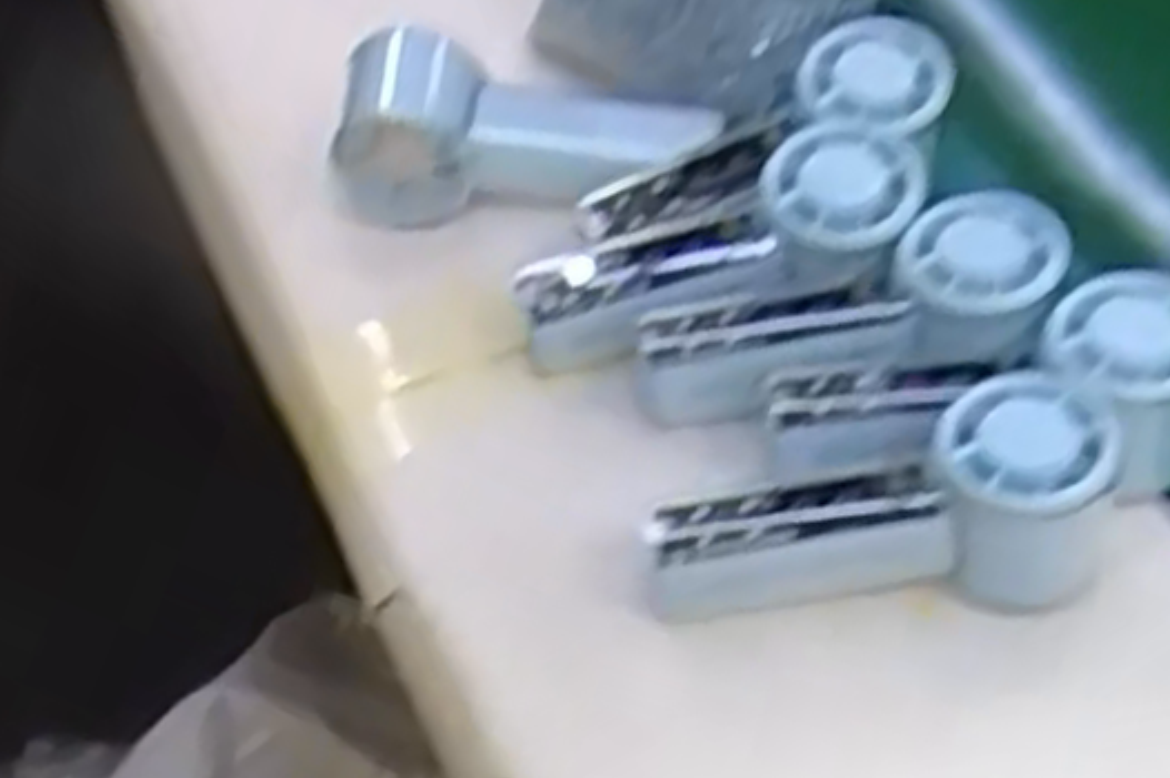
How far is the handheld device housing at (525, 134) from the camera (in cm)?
64.1
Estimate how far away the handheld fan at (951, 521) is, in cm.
54.3
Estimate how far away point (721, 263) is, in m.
0.58
